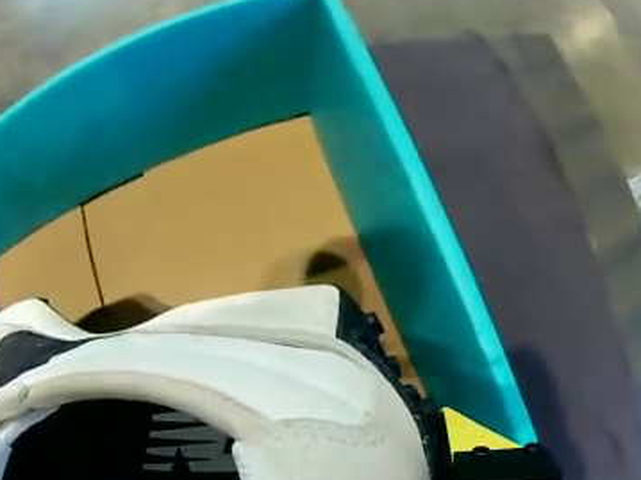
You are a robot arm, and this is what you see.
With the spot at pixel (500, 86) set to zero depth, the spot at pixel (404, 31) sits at 0.956 meters.
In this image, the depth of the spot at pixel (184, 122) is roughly 0.248 meters.
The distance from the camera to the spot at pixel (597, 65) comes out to 1.338 meters.
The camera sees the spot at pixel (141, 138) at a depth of 0.242 meters.
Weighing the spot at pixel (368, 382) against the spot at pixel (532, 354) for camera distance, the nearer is the spot at pixel (368, 382).
